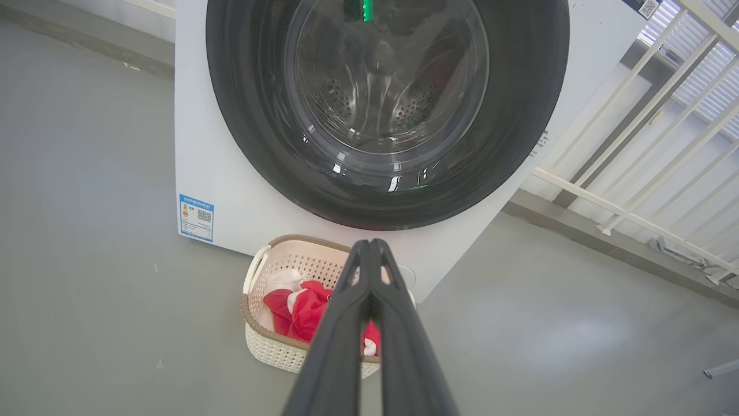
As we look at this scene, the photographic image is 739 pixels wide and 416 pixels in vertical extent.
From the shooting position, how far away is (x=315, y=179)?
0.482m

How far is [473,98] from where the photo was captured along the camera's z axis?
429mm

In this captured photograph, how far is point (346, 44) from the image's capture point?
0.422 m

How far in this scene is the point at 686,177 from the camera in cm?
150.4

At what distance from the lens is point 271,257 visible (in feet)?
1.817

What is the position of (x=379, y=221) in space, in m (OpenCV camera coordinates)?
(0.015, -0.004, 0.521)

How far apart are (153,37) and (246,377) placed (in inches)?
57.27

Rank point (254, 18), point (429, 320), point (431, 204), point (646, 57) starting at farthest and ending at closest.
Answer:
point (646, 57) → point (429, 320) → point (431, 204) → point (254, 18)

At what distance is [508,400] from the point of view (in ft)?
2.126

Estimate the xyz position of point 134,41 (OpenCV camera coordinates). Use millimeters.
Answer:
(-965, -741, 1087)

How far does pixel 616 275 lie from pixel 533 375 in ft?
3.736

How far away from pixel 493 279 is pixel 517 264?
0.222 metres

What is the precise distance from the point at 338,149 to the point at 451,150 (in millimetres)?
198

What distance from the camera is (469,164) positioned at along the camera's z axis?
1.501 ft

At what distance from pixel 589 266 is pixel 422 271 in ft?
4.168

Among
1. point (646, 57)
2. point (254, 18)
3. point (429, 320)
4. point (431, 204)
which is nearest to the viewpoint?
point (254, 18)

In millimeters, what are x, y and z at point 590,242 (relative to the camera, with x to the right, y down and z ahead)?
(1269, 112, 1601)

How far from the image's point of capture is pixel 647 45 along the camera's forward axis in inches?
44.73

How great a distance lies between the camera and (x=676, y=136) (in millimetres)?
1396

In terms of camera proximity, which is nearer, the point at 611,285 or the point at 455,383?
the point at 455,383

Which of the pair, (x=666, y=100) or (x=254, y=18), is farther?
(x=666, y=100)

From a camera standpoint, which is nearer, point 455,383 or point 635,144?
point 455,383

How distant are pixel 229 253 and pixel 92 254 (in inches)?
9.95
